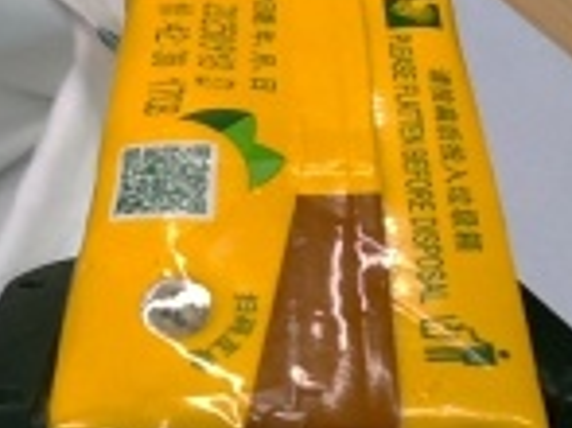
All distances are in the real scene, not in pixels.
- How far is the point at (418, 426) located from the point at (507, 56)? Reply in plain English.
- The estimated distance from the point at (507, 56) to the point at (418, 426) is 398 millimetres.
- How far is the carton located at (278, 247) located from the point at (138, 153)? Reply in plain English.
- The estimated distance from the point at (138, 153) to the carton located at (278, 247) is 17 millimetres.
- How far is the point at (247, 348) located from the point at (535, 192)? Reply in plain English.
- The estimated distance from the point at (535, 192) to the point at (247, 348) is 345 millimetres.
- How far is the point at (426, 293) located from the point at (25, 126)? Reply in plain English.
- The estimated distance from the point at (25, 126) to the point at (426, 293) is 322 millimetres.
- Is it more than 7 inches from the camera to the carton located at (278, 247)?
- No.
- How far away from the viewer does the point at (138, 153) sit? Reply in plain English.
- The point at (138, 153) has a depth from the camera of 82 millimetres.
